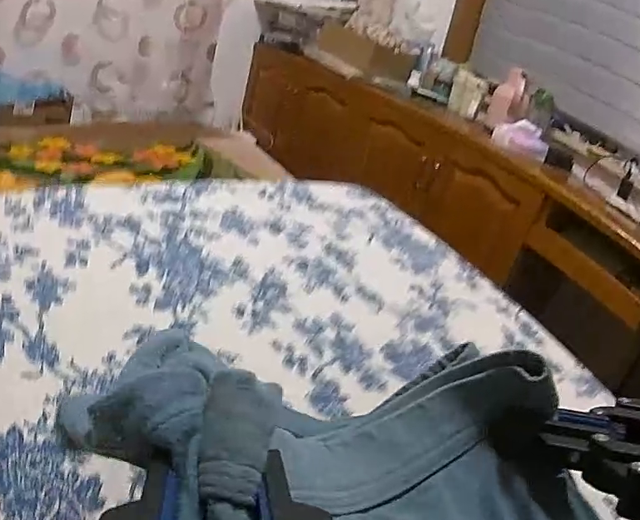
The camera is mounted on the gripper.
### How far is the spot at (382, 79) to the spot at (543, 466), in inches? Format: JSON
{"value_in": 71.6}

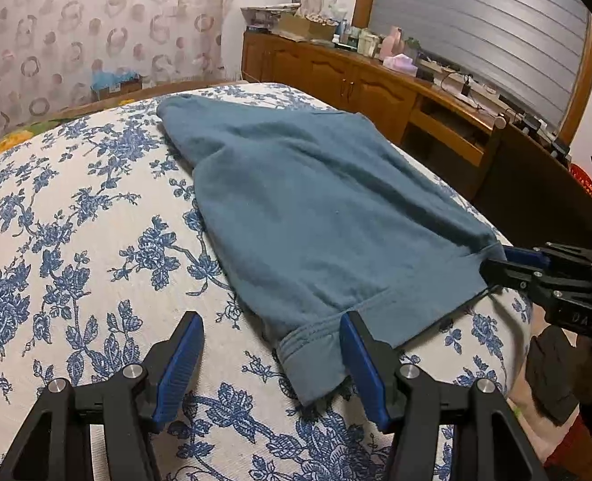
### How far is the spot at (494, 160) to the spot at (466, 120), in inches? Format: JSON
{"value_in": 19.6}

